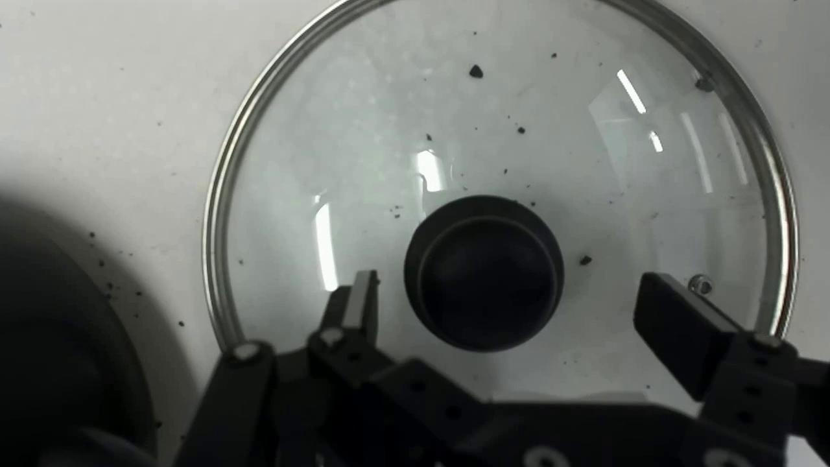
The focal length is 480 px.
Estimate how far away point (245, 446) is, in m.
0.081
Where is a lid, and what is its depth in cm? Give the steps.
Position in the image: (574, 112)
Opposite edges: (209, 198), (792, 198)
Size in pixels = 792 - 209 = 583 px
True size ~ 24.9 cm
Distance = focal length * true size / size in pixels = 480 * 24.9 / 583 = 20.5 cm
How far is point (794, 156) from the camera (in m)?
0.192
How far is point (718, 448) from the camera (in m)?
0.074
